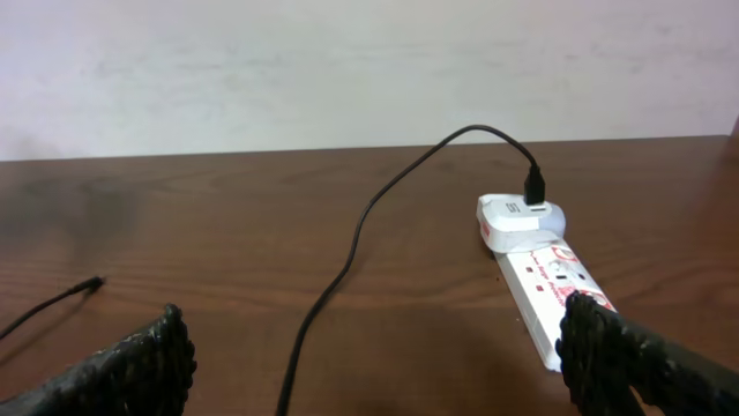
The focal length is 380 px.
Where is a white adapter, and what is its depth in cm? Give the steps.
Pixel: (522, 229)
Opposite edges: (510, 288), (575, 256)
Apparent span = √((575 − 510)² + (288 − 256)²) = 72 px
Physical span ≈ 6.4 cm
Distance = focal length × physical span ÷ apparent span = 380 × 6.4 ÷ 72 = 33.8 cm
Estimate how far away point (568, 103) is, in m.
0.576
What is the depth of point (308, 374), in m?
0.269
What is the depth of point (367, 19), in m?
0.523
